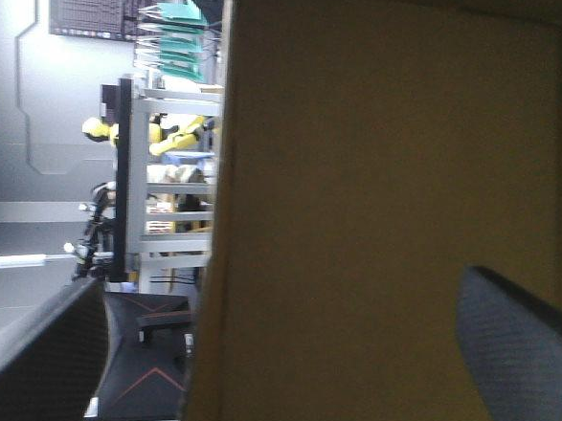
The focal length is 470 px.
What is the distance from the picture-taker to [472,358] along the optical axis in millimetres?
115

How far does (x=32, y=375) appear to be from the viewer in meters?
0.089

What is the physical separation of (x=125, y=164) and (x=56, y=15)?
10.848 ft

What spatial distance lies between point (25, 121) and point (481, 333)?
4.934 m

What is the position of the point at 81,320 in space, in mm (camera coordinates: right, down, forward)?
(-44, 24, 107)

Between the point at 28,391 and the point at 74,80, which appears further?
the point at 74,80

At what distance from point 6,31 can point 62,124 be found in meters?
0.907

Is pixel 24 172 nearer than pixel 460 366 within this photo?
No

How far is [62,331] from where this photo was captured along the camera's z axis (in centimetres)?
9.9

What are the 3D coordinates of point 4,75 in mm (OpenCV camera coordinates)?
(-2463, -1210, 4168)

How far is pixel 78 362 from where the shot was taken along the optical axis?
10.6cm

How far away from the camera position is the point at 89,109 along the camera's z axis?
4.403 metres

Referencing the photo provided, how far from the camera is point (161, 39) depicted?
2824 millimetres

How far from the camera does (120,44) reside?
14.075ft

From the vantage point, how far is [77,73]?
4.281 m

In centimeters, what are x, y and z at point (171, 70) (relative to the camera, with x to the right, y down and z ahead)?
(-68.0, -87.5, 290.2)

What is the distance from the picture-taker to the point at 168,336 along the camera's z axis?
8.408ft

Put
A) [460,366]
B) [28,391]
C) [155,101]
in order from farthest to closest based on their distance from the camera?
[155,101]
[460,366]
[28,391]

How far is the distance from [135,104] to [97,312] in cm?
147.3

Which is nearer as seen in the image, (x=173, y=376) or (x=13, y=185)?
(x=173, y=376)

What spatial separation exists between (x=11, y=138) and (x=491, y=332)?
501.4 centimetres

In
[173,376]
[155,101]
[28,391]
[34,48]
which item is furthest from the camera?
[34,48]
